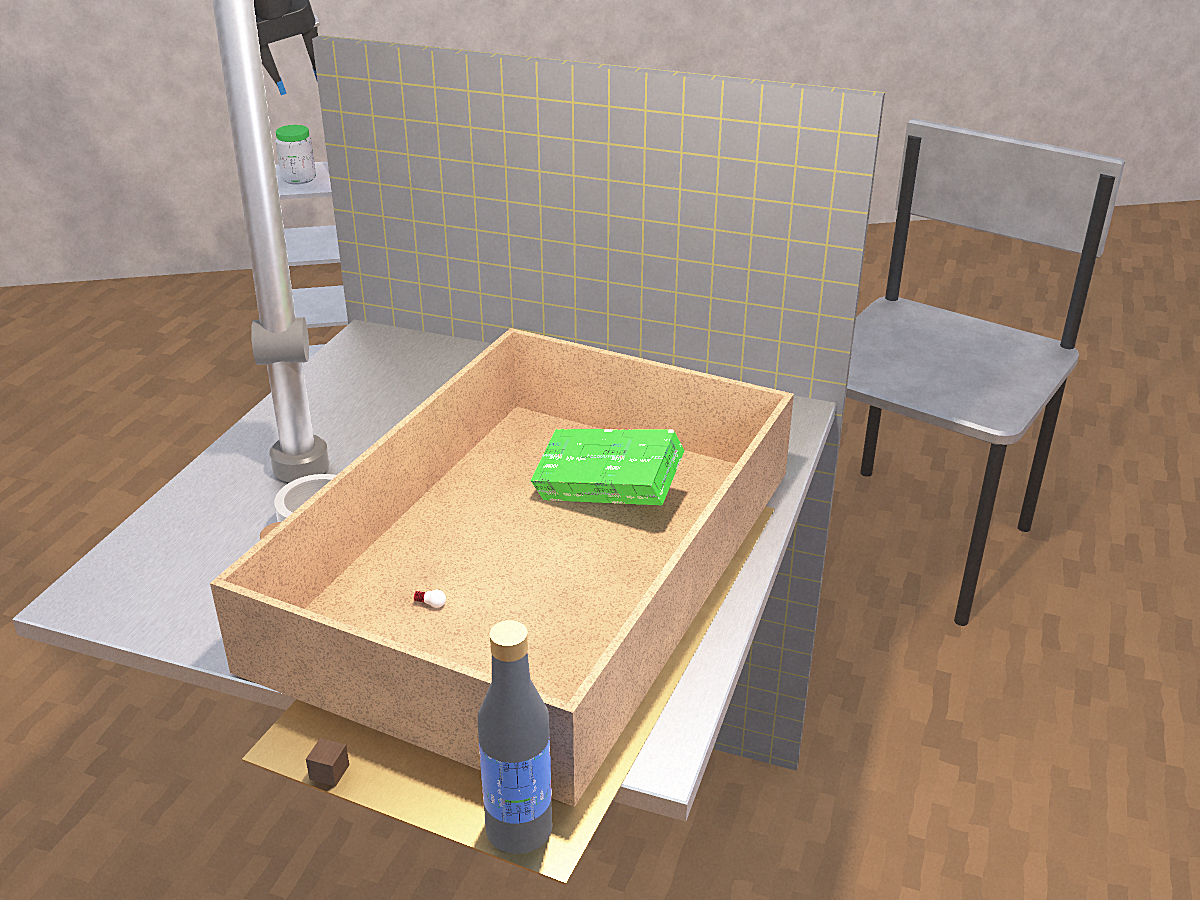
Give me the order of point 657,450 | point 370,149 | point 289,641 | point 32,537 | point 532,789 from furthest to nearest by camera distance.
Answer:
point 32,537
point 370,149
point 657,450
point 289,641
point 532,789

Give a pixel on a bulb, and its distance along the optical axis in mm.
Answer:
(431, 598), 1333 mm

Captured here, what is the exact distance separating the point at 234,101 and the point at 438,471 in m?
0.499

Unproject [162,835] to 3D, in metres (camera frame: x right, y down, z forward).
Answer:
(-0.722, 0.636, 2.012)

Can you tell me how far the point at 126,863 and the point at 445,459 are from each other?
0.959 meters

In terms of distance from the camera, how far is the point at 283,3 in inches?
66.84

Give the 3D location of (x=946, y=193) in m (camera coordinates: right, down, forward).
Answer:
(0.701, -0.519, 2.465)

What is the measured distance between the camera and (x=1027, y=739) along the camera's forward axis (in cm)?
219.0

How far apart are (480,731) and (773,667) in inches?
42.87

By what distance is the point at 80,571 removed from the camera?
1.406 m

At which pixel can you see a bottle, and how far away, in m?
(514, 747), 1.000 m

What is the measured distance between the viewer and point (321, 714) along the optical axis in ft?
3.981

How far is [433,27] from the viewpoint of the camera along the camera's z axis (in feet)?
11.675

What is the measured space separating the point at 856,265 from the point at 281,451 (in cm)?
78.5

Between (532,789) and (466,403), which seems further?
(466,403)

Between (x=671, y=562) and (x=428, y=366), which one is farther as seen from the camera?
(x=428, y=366)

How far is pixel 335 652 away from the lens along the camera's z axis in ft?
3.810

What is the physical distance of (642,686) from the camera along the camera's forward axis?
1.219 m

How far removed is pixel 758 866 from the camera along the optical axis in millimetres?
1961
